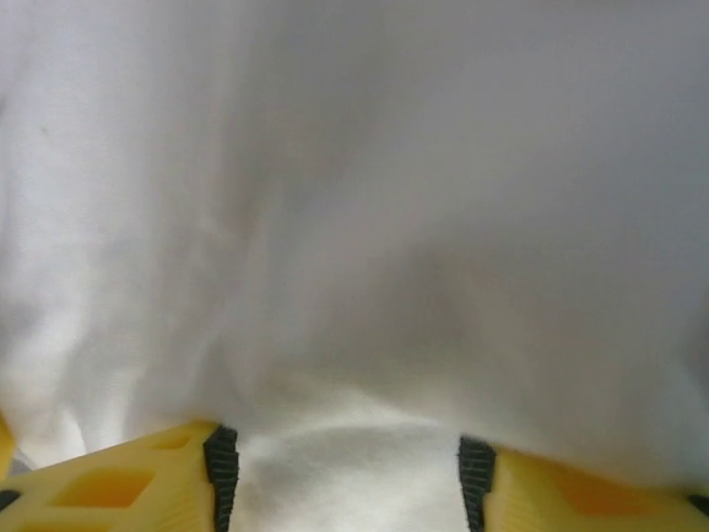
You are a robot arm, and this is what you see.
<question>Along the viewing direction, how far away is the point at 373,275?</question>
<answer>Approximately 88 millimeters</answer>
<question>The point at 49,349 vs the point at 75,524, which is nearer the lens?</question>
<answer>The point at 75,524</answer>
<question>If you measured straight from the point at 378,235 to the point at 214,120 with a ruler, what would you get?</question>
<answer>Approximately 39 millimeters</answer>
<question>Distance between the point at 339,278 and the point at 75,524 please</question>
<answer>Approximately 55 millimeters</answer>
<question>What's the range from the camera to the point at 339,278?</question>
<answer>Approximately 91 millimeters</answer>
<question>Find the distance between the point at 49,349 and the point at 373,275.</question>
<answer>Approximately 96 millimeters</answer>
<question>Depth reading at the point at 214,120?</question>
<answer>Approximately 93 millimeters</answer>
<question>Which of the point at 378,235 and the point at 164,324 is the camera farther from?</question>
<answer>The point at 164,324</answer>
